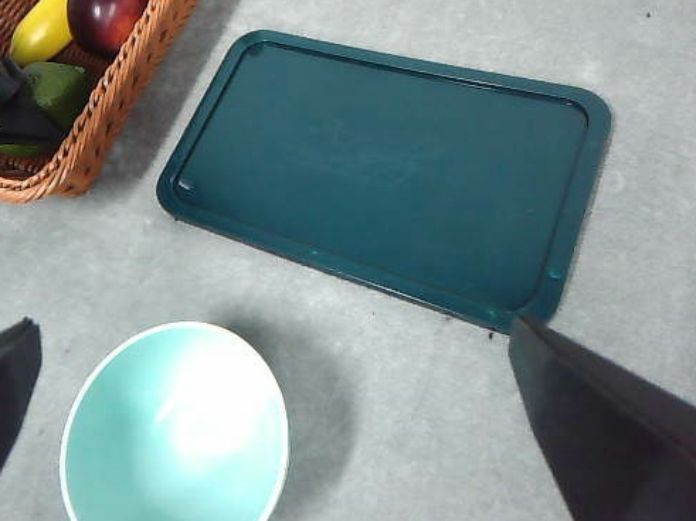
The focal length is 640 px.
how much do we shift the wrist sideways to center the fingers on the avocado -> Left by 15.2 centimetres.
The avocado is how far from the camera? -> Approximately 44.9 centimetres.
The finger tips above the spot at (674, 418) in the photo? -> Yes.
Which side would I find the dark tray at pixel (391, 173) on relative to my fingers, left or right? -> Right.
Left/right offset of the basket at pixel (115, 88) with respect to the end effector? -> Left by 10.7 centimetres.
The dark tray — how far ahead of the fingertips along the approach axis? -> Approximately 28.3 centimetres.
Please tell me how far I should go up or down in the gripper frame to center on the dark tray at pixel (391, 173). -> Down by 7.0 centimetres.
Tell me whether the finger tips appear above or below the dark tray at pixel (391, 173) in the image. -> Below.
